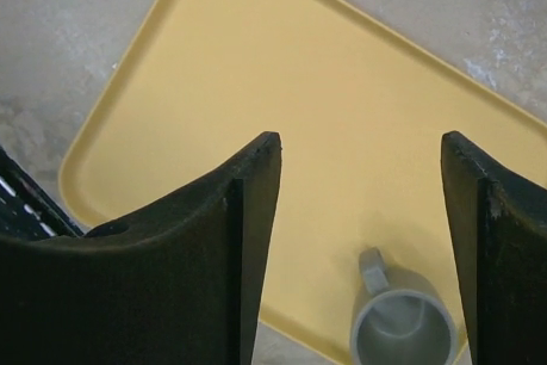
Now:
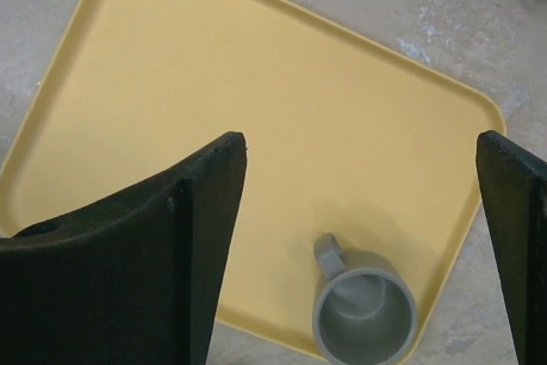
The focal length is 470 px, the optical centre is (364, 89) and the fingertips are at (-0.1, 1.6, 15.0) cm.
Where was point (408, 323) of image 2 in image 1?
[446, 352]
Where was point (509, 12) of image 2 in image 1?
out of view
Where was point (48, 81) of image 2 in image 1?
[123, 65]
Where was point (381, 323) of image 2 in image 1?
[417, 346]
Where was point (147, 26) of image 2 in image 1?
[220, 22]
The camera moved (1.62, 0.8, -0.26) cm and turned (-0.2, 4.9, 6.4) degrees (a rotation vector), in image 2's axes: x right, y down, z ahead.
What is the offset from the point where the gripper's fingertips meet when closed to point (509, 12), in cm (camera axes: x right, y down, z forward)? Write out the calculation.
In image 1: out of view, so can't triangulate
Depth by eye ≈ 35.4 cm
Right of the camera = (x - centre x) * depth / focal length = (509 - 364) * 35.4 / 470 = 10.9 cm
Down from the camera = (y - centre y) * depth / focal length = (12 - 89) * 35.4 / 470 = -5.8 cm
Offset = (right, down, depth) - fingertips = (10.9, -5.8, 35.4) - (-0.1, 1.6, 15.0) = (11.0, -7.4, 20.4) cm
Would the fingertips close on that exact spot? no
